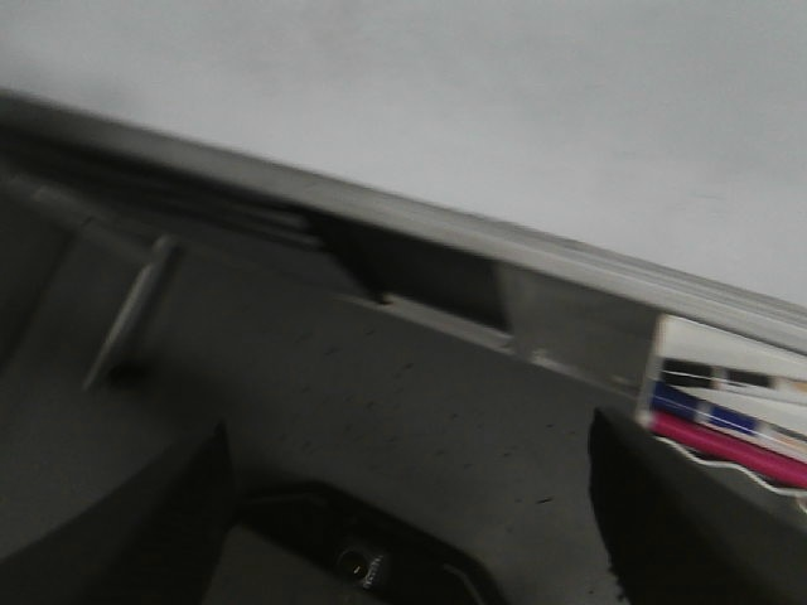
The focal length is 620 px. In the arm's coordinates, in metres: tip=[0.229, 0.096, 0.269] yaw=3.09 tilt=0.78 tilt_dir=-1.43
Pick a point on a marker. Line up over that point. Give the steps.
Marker: pixel (774, 437)
Going straight down, the gripper lands at: (530, 538)
Error right in the image ≈ 0.165 m
Error up in the image ≈ 0.041 m
Image right, in the arm's axes = (cos(yaw), sin(yaw)) = (cos(3.09), sin(3.09)) = (-0.999, 0.052)
Image up, in the arm's axes = (-sin(yaw), cos(yaw)) = (-0.052, -0.999)
Move = error right × image right + error up × image up = 0.165 × (-0.999, 0.052) + 0.041 × (-0.052, -0.999) = (-0.167, -0.032) m
New position = tip + move = (0.229, 0.096) + (-0.167, -0.032) = (0.062, 0.064) m
Distance to move = √((-0.167)² + (-0.032)²) = 0.170 m
Lined up before moving (within 0.02 m)? 0.170 ≥ 0.02, so no
